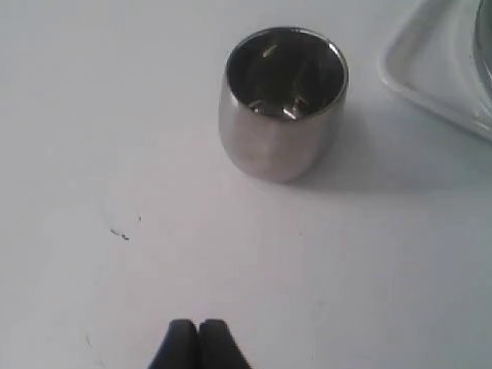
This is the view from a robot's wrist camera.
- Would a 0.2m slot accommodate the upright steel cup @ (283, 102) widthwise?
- yes
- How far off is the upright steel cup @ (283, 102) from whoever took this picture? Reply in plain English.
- Along the camera's viewing axis, the upright steel cup @ (283, 102) is 33cm out.
